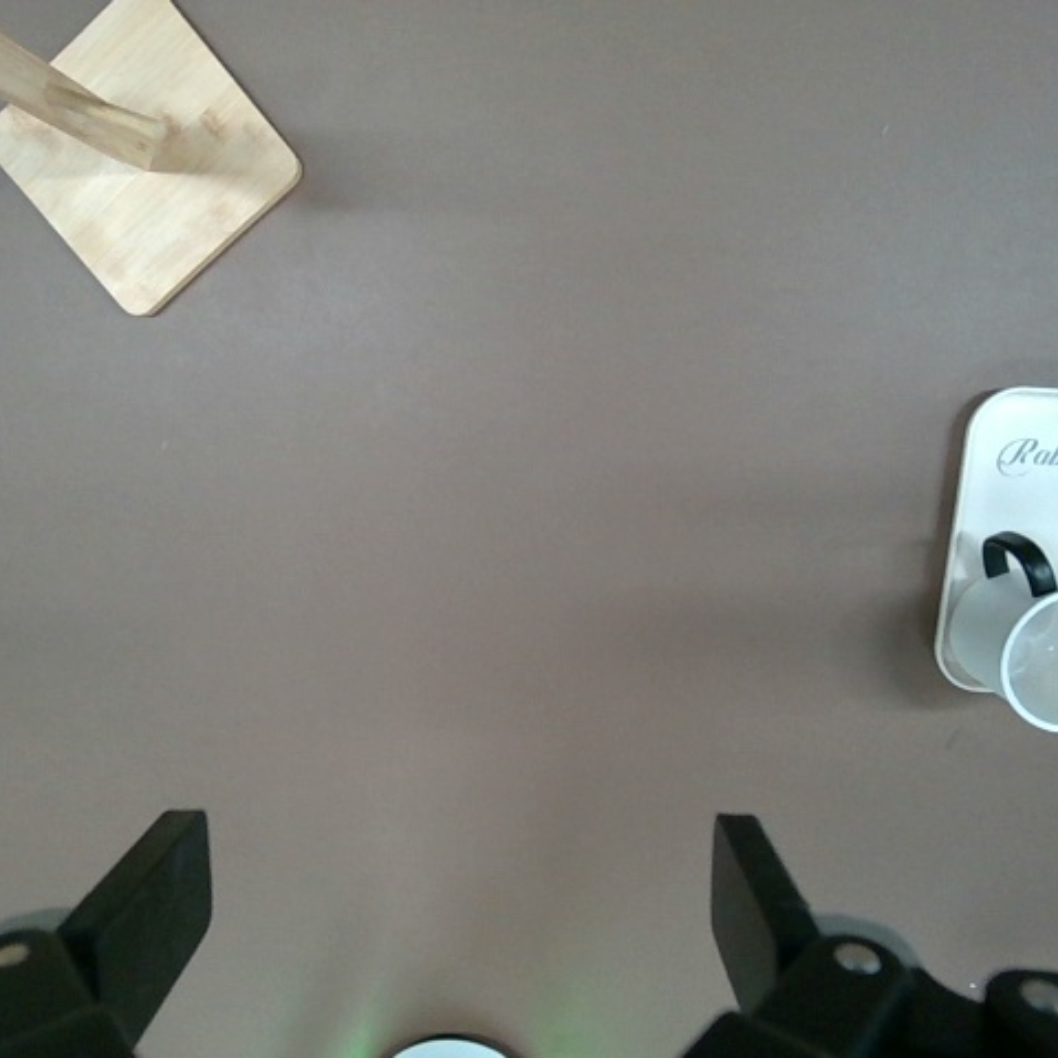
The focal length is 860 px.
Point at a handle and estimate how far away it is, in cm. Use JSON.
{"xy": [999, 545], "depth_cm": 57.0}
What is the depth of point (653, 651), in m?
0.637
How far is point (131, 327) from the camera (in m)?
0.607
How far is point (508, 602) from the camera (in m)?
0.634
